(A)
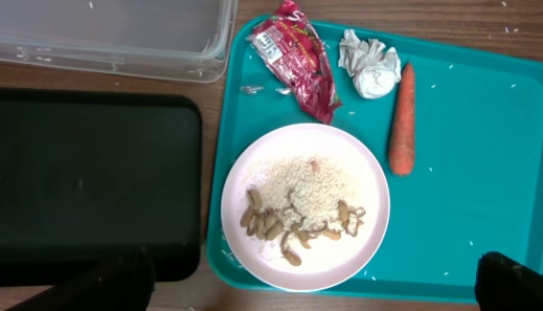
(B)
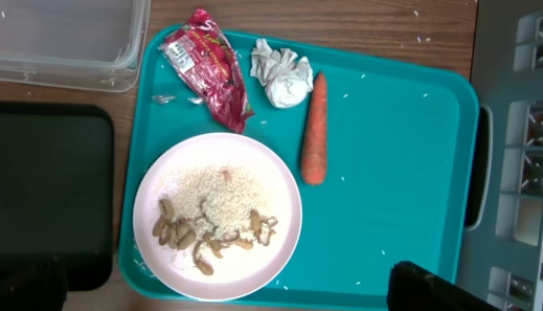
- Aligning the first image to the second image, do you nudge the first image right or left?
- left
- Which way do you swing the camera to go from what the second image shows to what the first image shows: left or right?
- left
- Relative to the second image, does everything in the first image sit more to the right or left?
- right
